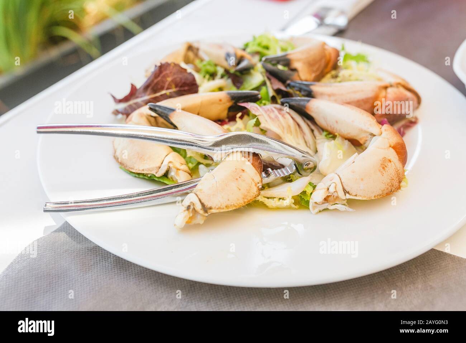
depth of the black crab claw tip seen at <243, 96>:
426 mm
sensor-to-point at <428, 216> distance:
363 mm
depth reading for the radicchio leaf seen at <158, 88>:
451 mm
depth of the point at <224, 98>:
424 mm
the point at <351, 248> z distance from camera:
347 mm
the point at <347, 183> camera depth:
364 mm
